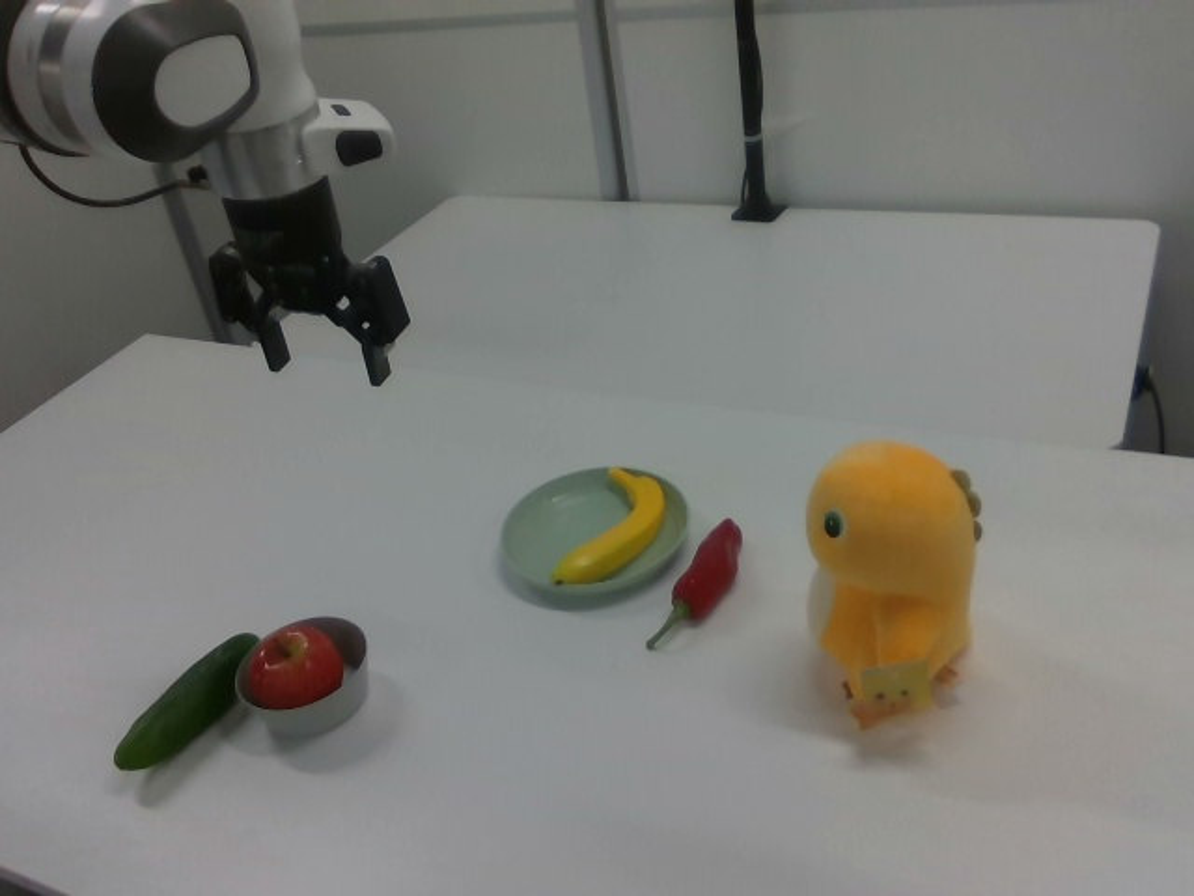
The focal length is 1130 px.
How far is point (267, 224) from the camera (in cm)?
78.4
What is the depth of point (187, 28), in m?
0.652
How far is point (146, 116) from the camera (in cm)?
64.5
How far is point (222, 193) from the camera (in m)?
0.771
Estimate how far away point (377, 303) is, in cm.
82.6
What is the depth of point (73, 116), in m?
0.649
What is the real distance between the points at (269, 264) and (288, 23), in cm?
16.5
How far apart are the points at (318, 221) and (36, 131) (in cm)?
18.7
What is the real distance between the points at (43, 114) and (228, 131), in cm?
11.6
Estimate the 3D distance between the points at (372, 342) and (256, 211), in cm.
12.8
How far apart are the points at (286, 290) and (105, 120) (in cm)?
22.4
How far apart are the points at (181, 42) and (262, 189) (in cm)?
13.0
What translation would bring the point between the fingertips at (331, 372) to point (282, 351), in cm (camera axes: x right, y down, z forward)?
-4.1, -1.7, 1.0
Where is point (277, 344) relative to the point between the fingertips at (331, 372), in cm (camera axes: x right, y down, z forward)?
-4.4, -2.2, 0.1
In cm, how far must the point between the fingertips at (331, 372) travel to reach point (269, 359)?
5.0
